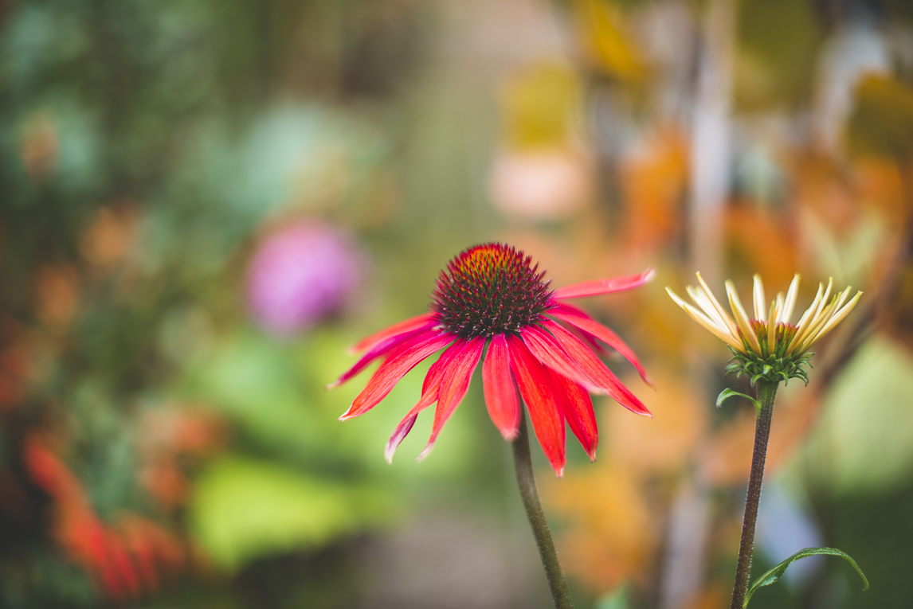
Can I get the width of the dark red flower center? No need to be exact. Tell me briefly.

Close to 29 millimetres.

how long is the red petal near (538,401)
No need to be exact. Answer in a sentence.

It's about 40 millimetres long.

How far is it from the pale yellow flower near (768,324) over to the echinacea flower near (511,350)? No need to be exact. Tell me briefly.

Around 69 millimetres, point to point.

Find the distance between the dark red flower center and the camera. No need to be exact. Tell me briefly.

About 217 millimetres.

